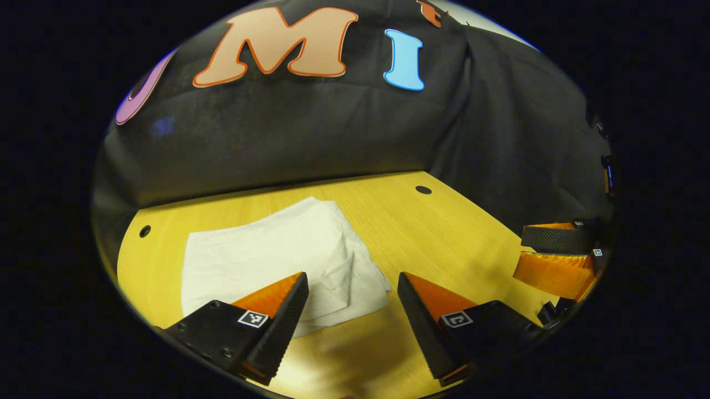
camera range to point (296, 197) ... 42 centimetres
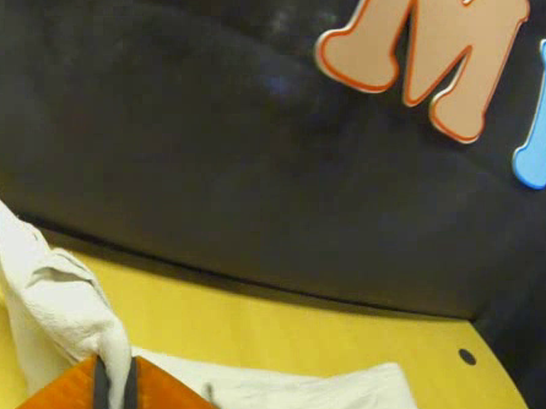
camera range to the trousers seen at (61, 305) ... 13 centimetres
